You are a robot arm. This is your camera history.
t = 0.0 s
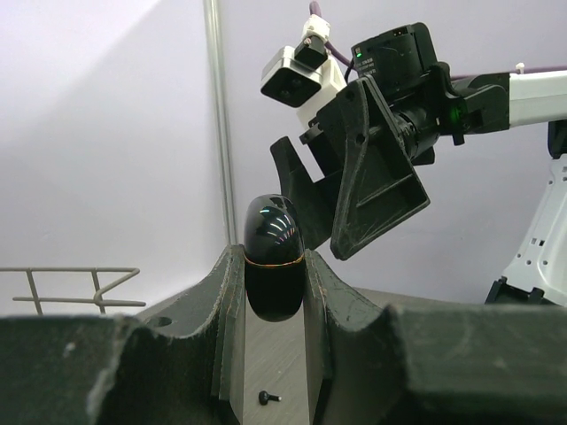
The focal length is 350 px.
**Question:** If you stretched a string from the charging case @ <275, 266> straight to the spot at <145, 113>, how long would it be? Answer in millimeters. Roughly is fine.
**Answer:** approximately 821 mm

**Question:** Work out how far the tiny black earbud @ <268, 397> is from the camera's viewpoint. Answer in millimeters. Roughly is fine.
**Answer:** approximately 496 mm

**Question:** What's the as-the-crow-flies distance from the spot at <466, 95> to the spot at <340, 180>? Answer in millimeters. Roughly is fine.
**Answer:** approximately 146 mm

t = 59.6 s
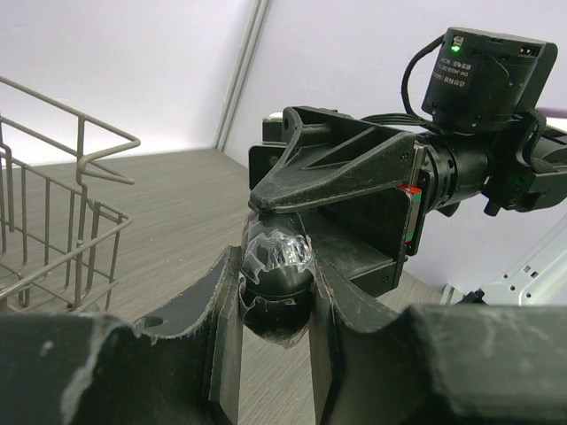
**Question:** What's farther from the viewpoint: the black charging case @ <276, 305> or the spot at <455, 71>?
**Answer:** the spot at <455, 71>

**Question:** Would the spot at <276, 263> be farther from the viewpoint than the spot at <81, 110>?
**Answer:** no

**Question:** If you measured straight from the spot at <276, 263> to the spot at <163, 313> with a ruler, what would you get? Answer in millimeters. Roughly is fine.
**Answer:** approximately 37 mm

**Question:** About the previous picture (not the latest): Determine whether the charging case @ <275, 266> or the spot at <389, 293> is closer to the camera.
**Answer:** the charging case @ <275, 266>

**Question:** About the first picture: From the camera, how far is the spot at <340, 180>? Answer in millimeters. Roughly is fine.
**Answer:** approximately 296 mm

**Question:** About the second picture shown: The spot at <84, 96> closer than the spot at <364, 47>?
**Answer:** yes

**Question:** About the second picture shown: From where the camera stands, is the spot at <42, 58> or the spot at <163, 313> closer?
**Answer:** the spot at <163, 313>

